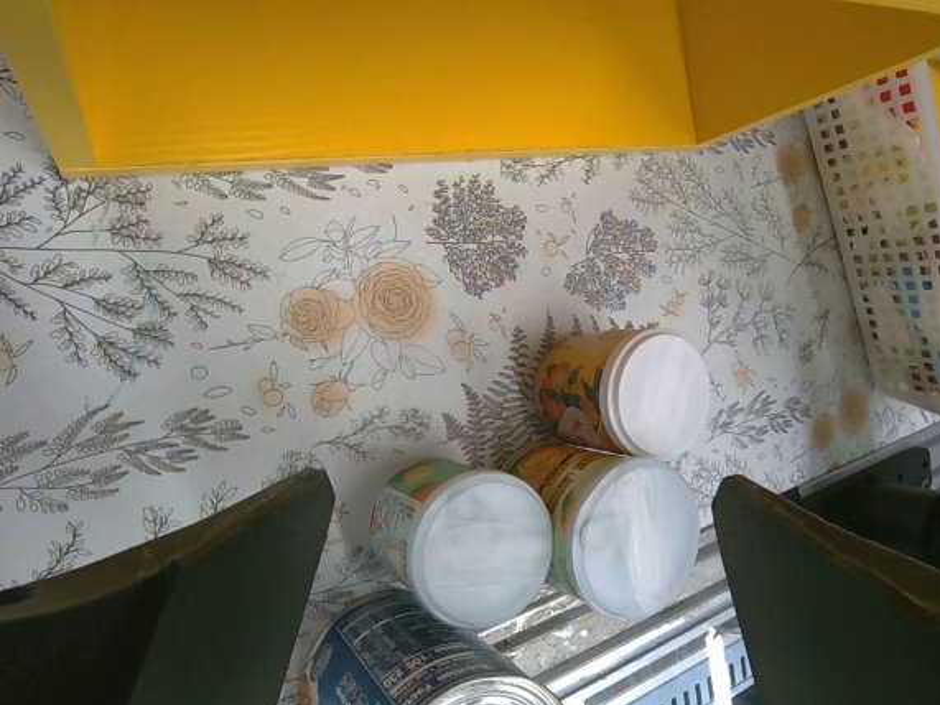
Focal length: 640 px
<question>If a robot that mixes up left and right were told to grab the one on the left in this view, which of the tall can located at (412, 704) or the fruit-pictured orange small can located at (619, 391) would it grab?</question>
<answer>the fruit-pictured orange small can</answer>
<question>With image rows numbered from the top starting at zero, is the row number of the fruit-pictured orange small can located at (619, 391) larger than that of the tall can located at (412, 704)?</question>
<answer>no</answer>
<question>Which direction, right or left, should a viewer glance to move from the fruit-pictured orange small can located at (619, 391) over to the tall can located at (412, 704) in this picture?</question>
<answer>left</answer>
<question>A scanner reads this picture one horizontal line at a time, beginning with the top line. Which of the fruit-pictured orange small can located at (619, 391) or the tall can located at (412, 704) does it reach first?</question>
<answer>the fruit-pictured orange small can</answer>
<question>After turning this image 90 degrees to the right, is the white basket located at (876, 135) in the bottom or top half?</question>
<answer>bottom</answer>
